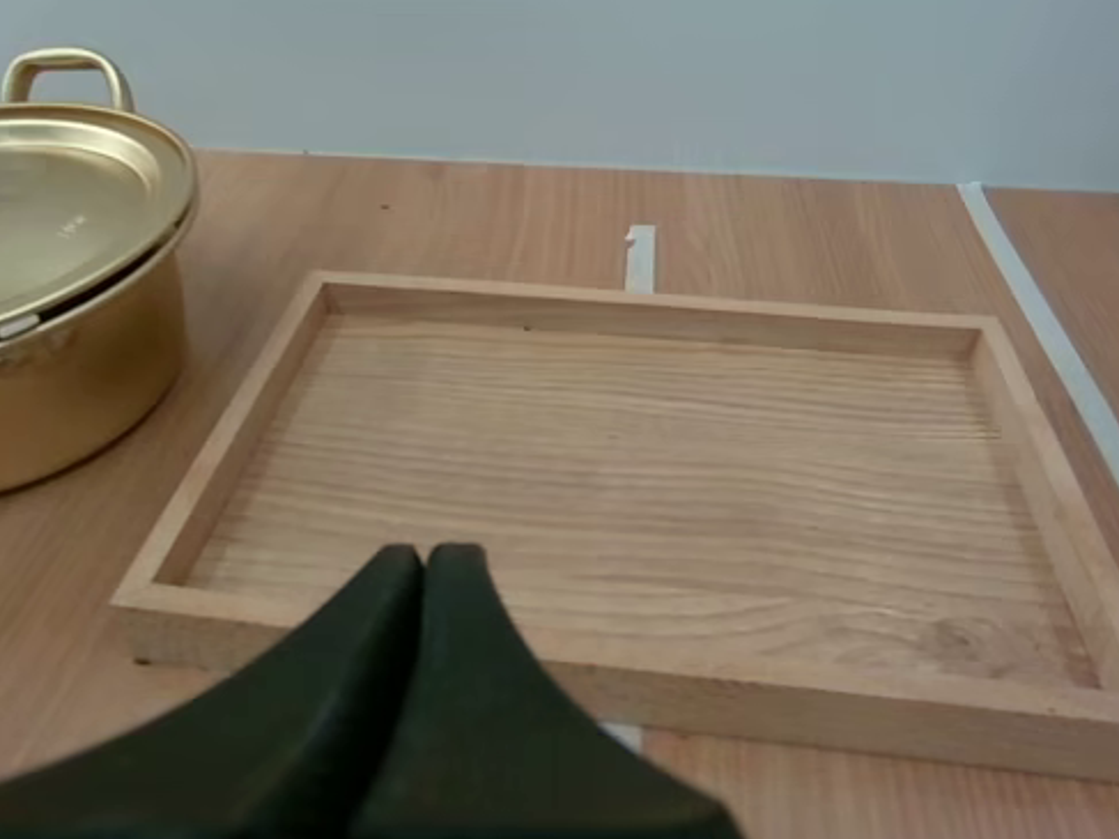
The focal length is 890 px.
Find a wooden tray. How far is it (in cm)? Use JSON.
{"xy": [761, 520], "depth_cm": 26.8}
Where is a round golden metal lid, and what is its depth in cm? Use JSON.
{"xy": [88, 187], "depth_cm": 31.1}
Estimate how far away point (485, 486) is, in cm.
28.1
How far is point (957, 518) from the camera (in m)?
0.266
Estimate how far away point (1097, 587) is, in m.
0.229
